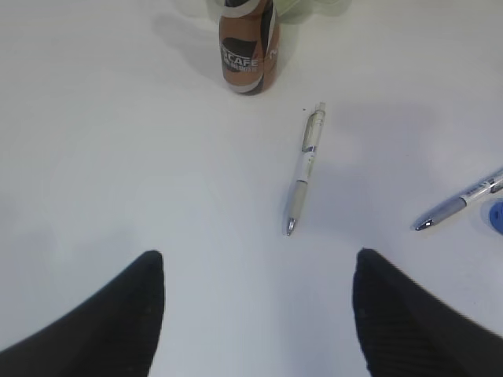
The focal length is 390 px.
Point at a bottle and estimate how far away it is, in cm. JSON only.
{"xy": [248, 21], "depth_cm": 32.6}
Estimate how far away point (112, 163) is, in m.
0.391
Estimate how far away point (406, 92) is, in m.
0.425
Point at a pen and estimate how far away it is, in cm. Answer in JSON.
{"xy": [315, 122], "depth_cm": 40.1}
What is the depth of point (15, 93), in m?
0.418
